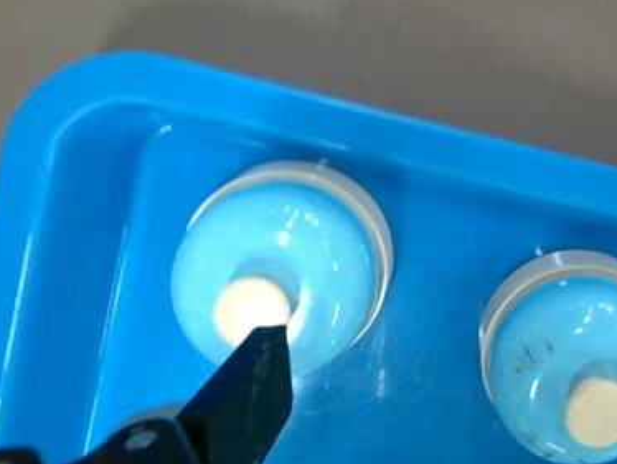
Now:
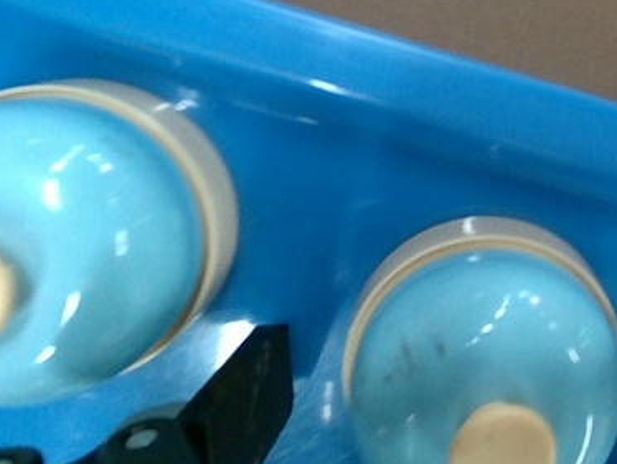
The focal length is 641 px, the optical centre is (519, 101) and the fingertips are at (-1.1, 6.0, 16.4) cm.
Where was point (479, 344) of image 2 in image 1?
[575, 342]
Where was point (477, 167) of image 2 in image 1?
[564, 217]
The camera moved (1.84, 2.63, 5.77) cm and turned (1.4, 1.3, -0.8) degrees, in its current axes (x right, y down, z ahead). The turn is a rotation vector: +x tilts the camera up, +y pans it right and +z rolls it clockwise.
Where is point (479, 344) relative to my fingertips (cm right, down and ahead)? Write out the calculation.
In image 1: (575, 342)
Lens distortion: small
With the camera's turn undone = (575, 342) rotated by (-1.4, -1.3, 0.8) degrees = (557, 360)
Disparity in x = 557 - 479 = 78 px
Pixels from centre = 557 - 519 = 38 px
Depth = (focal length * move right - pixels from centre * move ahead) / disparity = (641 * 1.84 - 38 * 5.77) / 78 = (1179.44 - 219.26) / 78 = 960.18 / 78 = 12.3 cm
Right of the camera = (x - centre x) * depth / focal length = (479 - 519) * 12.3 / 641 = -0.8 cm
Down from the camera = (y - centre y) * depth / focal length = (344 - 101) * 12.3 / 641 = 4.7 cm
From the fingertips = (right, down, depth) - fingertips = (-0.8, 4.7, 12.3) - (-1.1, 6.0, 16.4) = (0.3, -1.3, -4.1) cm
Between the fingers? maybe
